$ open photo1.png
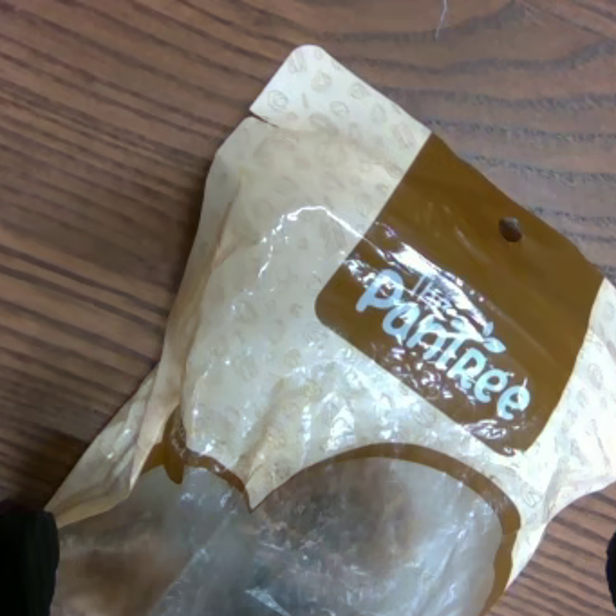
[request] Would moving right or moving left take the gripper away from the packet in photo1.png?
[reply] left
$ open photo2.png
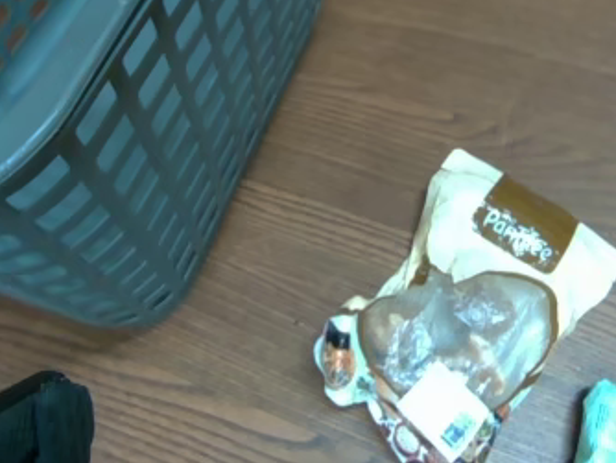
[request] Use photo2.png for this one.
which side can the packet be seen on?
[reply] right
